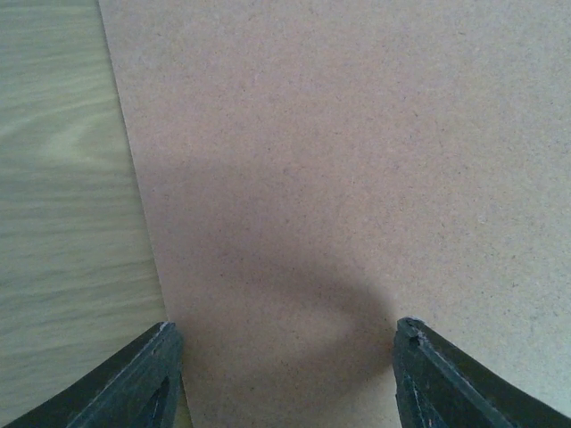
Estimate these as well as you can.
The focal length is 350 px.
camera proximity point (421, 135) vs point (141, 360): point (141, 360)
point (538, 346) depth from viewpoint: 10.8 centimeters
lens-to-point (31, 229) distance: 9.5 centimeters
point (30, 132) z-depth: 9.8 centimeters
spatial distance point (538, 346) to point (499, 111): 7.8 centimeters
